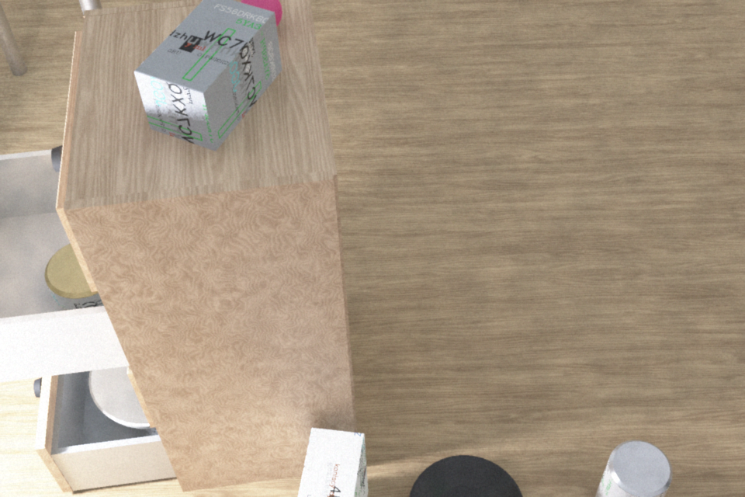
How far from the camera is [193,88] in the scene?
776 millimetres

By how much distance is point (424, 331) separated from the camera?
4.468ft

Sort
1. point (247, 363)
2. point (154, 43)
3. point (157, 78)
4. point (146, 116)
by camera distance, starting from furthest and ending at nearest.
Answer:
point (247, 363), point (154, 43), point (146, 116), point (157, 78)

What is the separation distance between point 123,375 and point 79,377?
59 millimetres

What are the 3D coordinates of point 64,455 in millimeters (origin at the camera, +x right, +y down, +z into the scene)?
(-376, 252, 1134)

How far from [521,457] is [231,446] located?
0.382 metres

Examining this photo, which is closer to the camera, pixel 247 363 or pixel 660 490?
pixel 247 363

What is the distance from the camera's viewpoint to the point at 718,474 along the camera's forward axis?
120.8 cm

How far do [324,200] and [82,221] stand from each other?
0.685 feet

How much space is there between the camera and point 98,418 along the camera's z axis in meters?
1.269

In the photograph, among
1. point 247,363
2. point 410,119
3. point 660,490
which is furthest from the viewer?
point 410,119

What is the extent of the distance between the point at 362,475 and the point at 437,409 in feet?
0.656

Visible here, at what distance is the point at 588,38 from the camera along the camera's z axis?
1779mm

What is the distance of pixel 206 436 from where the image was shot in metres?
1.109

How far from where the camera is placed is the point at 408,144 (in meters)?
1.608

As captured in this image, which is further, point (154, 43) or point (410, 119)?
point (410, 119)

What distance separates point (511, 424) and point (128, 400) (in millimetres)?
524

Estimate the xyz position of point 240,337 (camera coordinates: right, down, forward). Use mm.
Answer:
(-136, 92, 963)

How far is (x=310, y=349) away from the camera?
39.27 inches

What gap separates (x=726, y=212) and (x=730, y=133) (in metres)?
0.186

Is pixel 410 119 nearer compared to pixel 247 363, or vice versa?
pixel 247 363

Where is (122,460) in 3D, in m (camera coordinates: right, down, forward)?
(-0.312, 0.264, 1.162)

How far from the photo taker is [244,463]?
1176 mm
